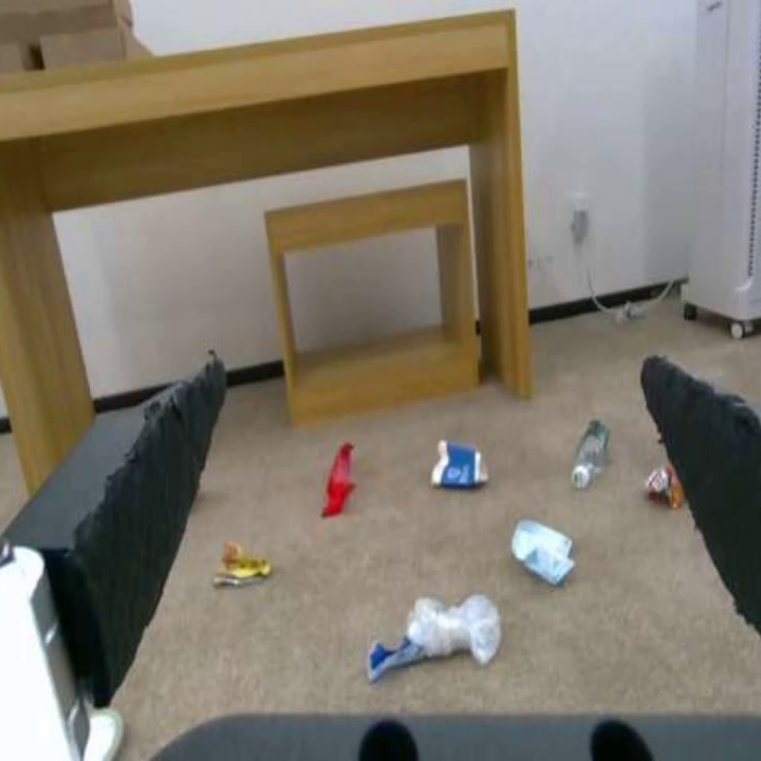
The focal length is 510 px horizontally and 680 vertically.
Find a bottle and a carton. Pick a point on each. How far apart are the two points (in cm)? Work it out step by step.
Bottle: pixel (589, 455), depth ≈ 105.1 cm
Carton: pixel (460, 464), depth ≈ 108.4 cm
Difference across the image ≈ 26.6 cm
Depth difference = 108.4 − 105.1 = 3.3 cm
Straight-line distance = √(difference across the image² + depth difference²) = √(26.6² + 3.3²) = 26.8 cm
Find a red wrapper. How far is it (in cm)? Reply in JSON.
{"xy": [339, 480], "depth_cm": 112.9}
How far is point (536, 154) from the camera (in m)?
1.943
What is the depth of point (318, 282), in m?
1.898
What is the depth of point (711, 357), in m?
1.511
